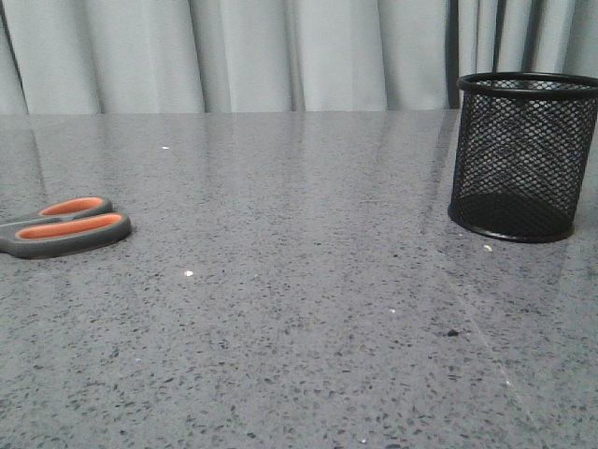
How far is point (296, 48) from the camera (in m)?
0.725
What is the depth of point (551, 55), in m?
0.688
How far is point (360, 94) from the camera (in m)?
0.693
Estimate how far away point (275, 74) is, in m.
0.689
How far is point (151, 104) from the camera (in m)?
0.738
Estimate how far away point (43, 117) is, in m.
0.696
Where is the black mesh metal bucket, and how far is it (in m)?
(519, 166), 0.281 m
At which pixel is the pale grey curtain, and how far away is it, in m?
(155, 55), 0.671 m
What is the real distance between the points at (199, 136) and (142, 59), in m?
0.149
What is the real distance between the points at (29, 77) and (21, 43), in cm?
4.7
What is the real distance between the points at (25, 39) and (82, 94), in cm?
10.1
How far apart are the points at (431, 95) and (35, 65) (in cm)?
60.3
